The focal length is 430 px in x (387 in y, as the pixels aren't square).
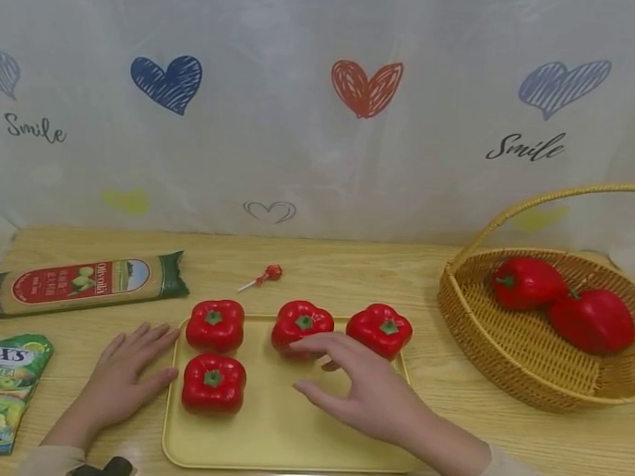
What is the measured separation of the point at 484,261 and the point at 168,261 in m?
0.47

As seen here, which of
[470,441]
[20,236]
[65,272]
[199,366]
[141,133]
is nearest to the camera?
[470,441]

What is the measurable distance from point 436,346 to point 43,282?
577 millimetres

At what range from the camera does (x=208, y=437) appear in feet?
1.58

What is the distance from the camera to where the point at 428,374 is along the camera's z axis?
1.965 feet

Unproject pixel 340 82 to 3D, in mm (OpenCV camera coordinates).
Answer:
(21, -181, 476)

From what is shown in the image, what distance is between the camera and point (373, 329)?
20.96 inches

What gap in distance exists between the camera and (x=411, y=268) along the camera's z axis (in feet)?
2.40

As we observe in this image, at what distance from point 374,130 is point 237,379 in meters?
0.36

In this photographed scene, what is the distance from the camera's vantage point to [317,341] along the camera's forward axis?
449 mm

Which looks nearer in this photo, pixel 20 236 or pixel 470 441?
pixel 470 441

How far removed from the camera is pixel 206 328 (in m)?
0.49

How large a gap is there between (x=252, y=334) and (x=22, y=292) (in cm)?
33.9

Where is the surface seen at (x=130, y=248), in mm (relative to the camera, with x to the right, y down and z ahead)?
(-305, 18, 659)

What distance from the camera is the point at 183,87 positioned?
1.512ft

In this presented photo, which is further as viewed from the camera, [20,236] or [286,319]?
[20,236]

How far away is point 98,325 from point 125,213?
20.7 centimetres

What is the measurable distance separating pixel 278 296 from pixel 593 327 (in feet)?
1.37

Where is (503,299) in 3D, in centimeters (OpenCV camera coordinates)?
(26.0, 10.0, 66.9)

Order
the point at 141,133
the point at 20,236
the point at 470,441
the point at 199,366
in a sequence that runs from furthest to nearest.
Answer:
the point at 20,236 → the point at 141,133 → the point at 199,366 → the point at 470,441

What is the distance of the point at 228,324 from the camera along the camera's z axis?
1.657 ft

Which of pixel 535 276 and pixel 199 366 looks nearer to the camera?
pixel 199 366

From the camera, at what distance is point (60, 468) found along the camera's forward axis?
36.4cm
